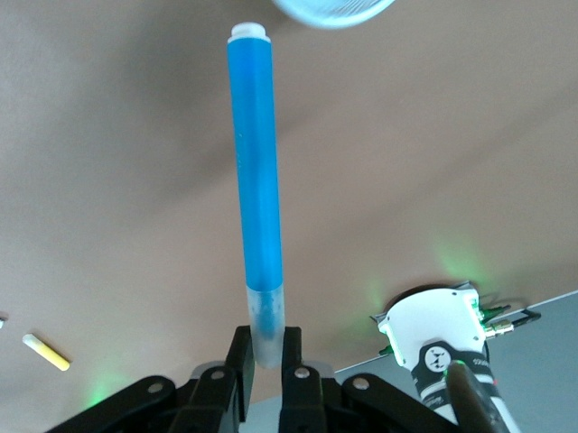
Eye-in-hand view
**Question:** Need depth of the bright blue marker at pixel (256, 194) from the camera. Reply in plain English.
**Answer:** The distance between the lens and the bright blue marker at pixel (256, 194) is 12.4 centimeters.

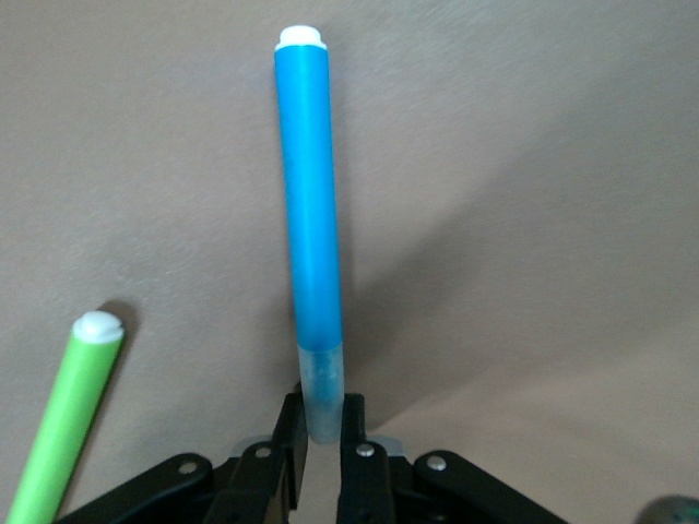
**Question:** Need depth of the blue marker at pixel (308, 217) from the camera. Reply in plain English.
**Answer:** The distance between the lens and the blue marker at pixel (308, 217) is 12.0 centimeters.

